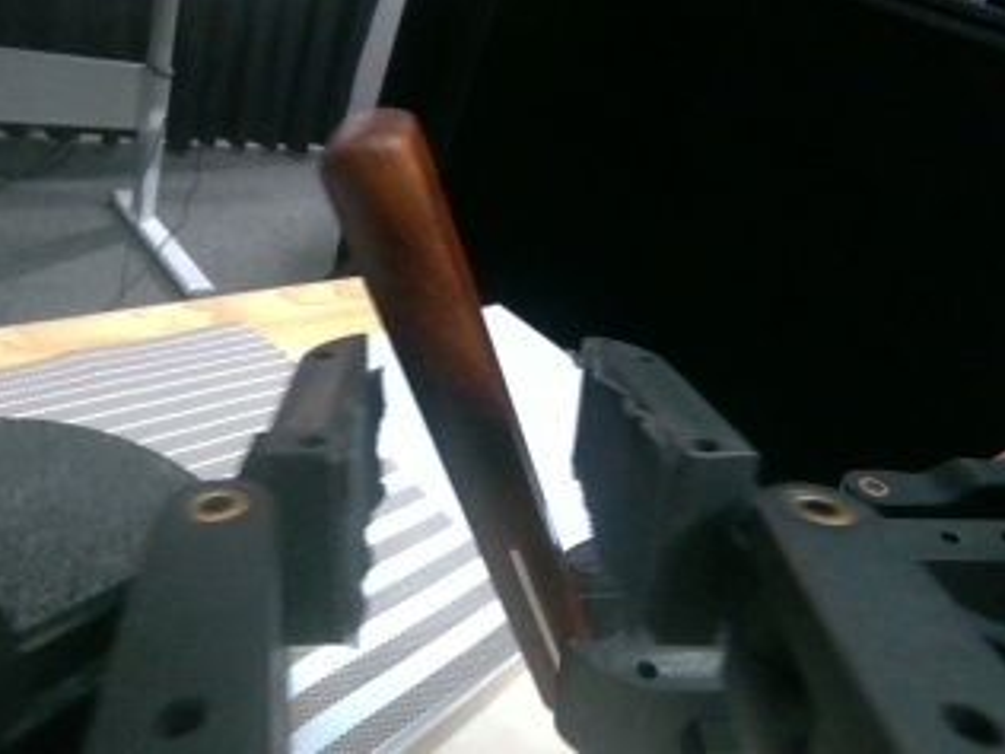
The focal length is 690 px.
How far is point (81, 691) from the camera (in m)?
0.06
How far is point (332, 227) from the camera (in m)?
2.18
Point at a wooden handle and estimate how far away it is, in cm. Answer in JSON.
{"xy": [383, 186], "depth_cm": 7.3}
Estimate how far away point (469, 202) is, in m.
1.42
